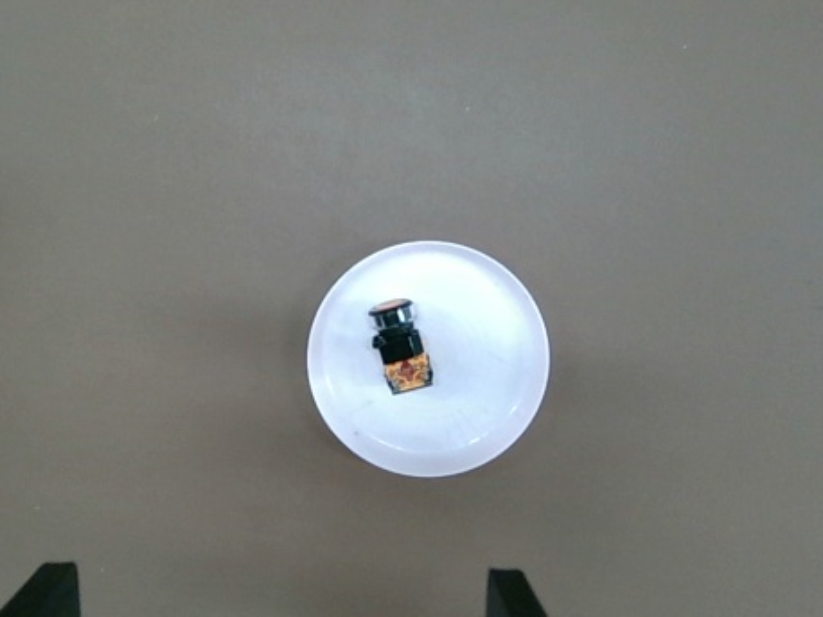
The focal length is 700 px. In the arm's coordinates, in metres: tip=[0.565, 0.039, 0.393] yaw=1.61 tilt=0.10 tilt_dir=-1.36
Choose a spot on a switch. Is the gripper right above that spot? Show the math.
Switch: pixel (399, 344)
Where the gripper would land: (367, 340)
Offset right in the picture ≈ 0.025 m
Offset up in the picture ≈ 0.001 m
Picture right, in the arm's axes = (cos(yaw), sin(yaw)) = (cos(1.61), sin(1.61)) = (-0.039, 0.999)
Picture up, in the arm's axes = (-sin(yaw), cos(yaw)) = (-0.999, -0.039)
Move = offset right × picture right + offset up × picture up = 0.025 × (-0.039, 0.999) + 0.001 × (-0.999, -0.039) = (-0.002, 0.025) m
Target = tip + move = (0.565, 0.039) + (-0.002, 0.025) = (0.563, 0.064) m
Distance to move = √((-0.002)² + 0.025²) = 0.025 m
Lined up (within 0.02 m)? 0.025 ≥ 0.02, so no
